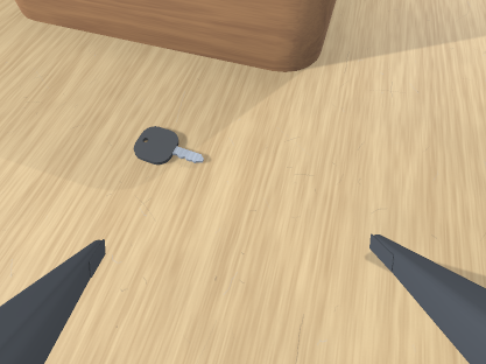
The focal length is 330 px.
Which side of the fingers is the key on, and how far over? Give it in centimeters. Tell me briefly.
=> 4.2 centimetres to the left, approximately.
